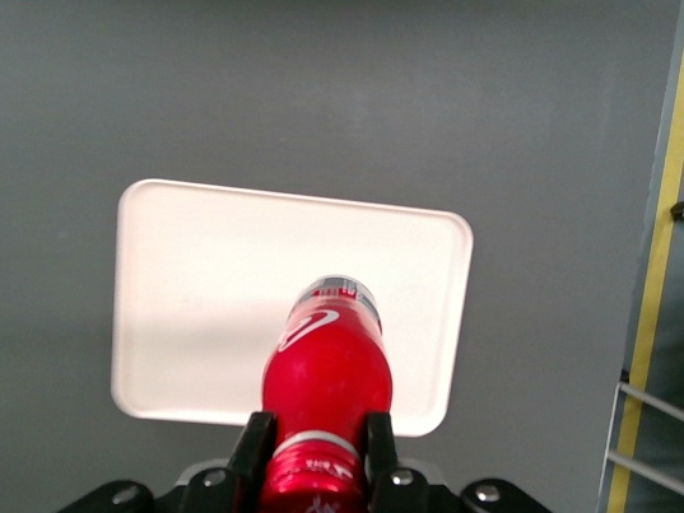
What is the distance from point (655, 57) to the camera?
1.856 feet

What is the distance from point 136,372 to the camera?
1.804ft

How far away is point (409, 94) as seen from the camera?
0.542 metres

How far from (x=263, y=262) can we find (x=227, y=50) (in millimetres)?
227

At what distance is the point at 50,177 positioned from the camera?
1.687ft

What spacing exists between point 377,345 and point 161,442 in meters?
0.475

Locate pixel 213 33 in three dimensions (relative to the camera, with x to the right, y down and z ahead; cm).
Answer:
(-13.3, -23.1, 51.3)

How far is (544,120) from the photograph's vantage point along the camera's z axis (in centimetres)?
56.2

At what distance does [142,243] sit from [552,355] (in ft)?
1.644

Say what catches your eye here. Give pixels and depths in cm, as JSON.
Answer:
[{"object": "coke bottle", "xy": [324, 404], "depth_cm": 14.9}, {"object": "tray", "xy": [186, 295], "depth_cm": 54.5}]

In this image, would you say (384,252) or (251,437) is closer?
(251,437)

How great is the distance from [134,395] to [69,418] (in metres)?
0.077

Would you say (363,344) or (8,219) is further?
(8,219)

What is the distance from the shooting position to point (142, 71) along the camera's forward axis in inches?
20.10

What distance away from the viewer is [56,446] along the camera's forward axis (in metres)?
0.552

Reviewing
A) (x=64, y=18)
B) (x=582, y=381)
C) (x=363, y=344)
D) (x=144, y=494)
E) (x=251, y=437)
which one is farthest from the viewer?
(x=582, y=381)

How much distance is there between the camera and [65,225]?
52.2 cm

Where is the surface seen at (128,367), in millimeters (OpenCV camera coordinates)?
(-241, 125, 548)
